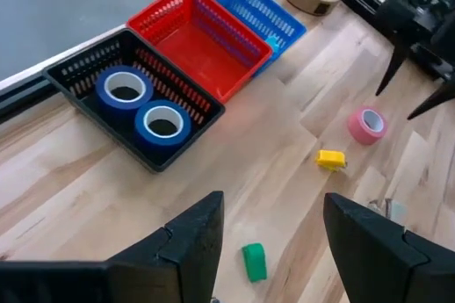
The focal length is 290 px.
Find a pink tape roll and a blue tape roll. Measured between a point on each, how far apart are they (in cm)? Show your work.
Pink tape roll: at (367, 126), depth ≈ 44.9 cm
Blue tape roll: at (161, 109), depth ≈ 33.6 cm
Difference in the image plane ≈ 29.1 cm
Depth difference = 44.9 - 33.6 = 11.3 cm
Straight-line distance = sqrt(difference in the image plane^2 + depth difference^2) = sqrt(29.1^2 + 11.3^2) = 31.2 cm
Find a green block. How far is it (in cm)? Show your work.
Position in the image: (252, 250)
Edges: (252, 244), (258, 280)
Size in the image = sqrt((258 - 252)^2 + (280 - 244)^2) = 36 px
True size ≈ 3.8 cm
Depth = focal length * true size / size in the image = 290 * 3.8 / 36 = 30.6 cm
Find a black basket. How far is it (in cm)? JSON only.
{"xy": [121, 49], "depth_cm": 34.1}
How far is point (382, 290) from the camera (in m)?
0.068
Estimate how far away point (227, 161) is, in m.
0.366
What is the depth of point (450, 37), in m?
0.287
